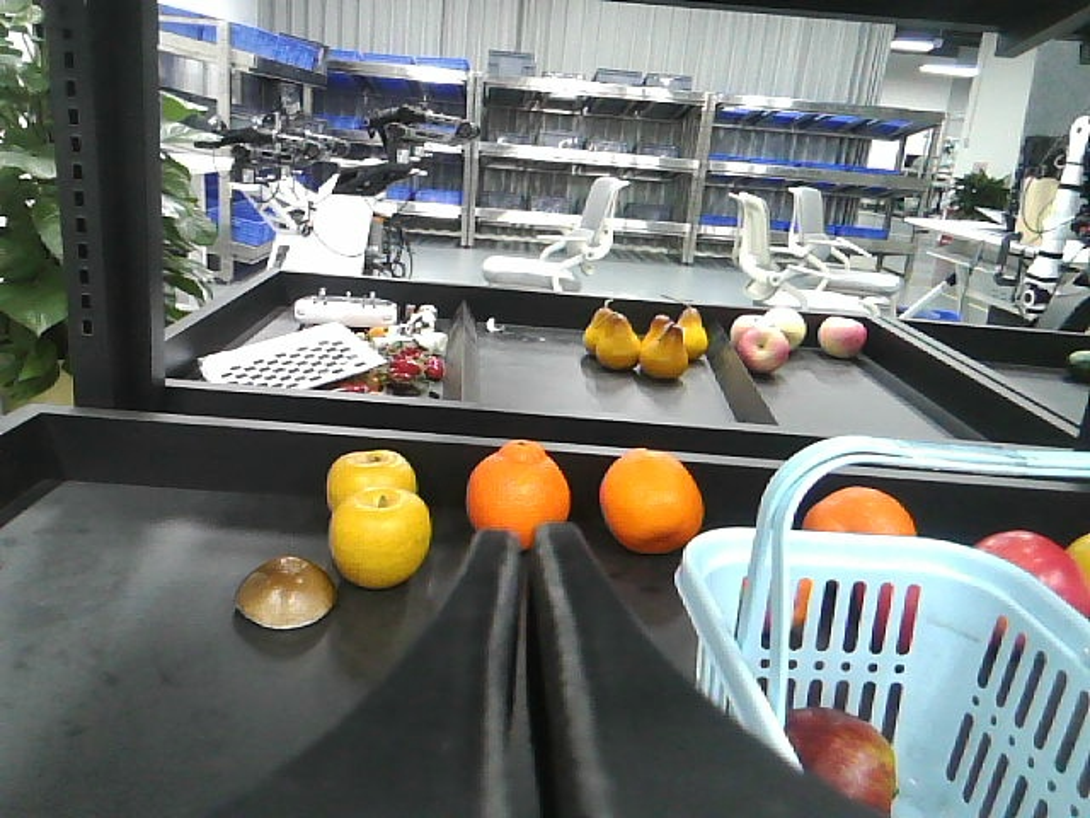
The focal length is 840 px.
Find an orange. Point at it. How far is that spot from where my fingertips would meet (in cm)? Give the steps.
Where the fingertips would meet: at (527, 583), depth ≈ 12.0 cm
Orange: at (649, 495), depth ≈ 73.7 cm
Forward = object depth − fingertip depth = 73.7 − 12.0 = 61.7 cm
Right of the fingertips ≈ 10.8 cm
Down from the fingertips ≈ 7.7 cm
Distance = √(forward² + right² + down²) = √(61.7² + 10.8² + 7.7²) = 63.1 cm
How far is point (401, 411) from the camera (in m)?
0.91
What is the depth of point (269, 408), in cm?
90.5
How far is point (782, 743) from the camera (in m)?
0.33
